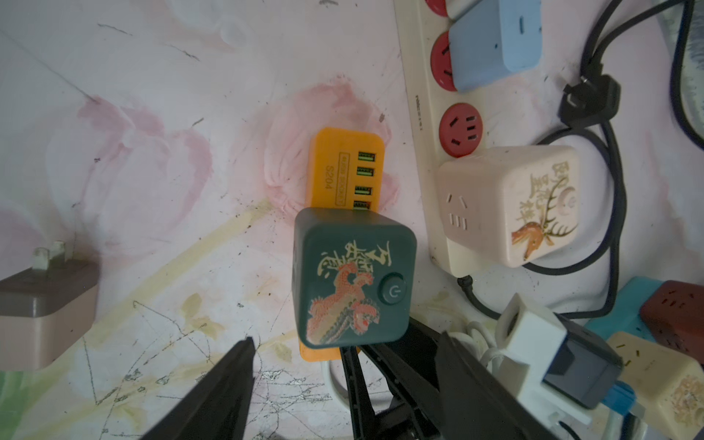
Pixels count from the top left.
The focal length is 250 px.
Question: is the gripper's straight-ahead path more than 0.5 in wide of the dark green socket cube at x=353, y=248? (Y/N)
Answer: Y

Question: As seen in the frame, on which horizontal side of the fingertips is the cream power strip at x=421, y=25?
Answer: right

Question: Thinking about the dark green socket cube at x=353, y=248, would the cream power strip at x=421, y=25 need to go farther away from the camera or closer to the camera to end up in the same spot?
Answer: closer

Question: For the orange socket strip at x=345, y=154 to reach the location of the dark green socket cube at x=353, y=248, what distances along the camera's left/right, up/down and forward/back are needed? Use inches.
Answer: right 0.1, down 2.0, back 2.1

Question: In the displayed image, does the cream power strip at x=421, y=25 lie down or up relative to the orange socket strip at x=345, y=154?
Answer: up

